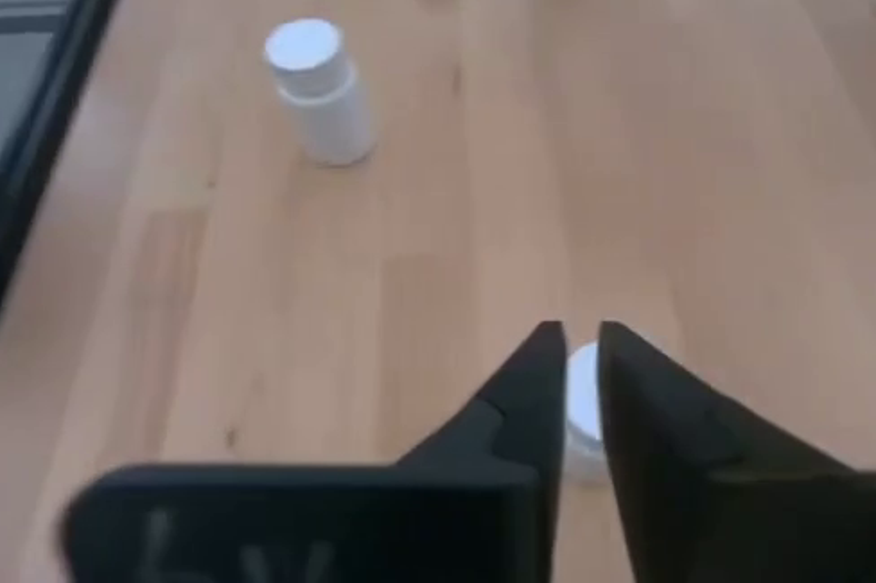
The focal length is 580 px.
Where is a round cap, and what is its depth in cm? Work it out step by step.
Location: (306, 60)
Endpoints: (272, 66), (342, 50)
Size in the image = sqrt((342 - 272)^2 + (66 - 50)^2) = 72 px
True size ≈ 3.2 cm
Distance from the camera = focal length * true size / size in the image = 580 * 3.2 / 72 = 25.8 cm
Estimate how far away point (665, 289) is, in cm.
28.6
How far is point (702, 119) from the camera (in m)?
0.340
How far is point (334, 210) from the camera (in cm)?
30.8
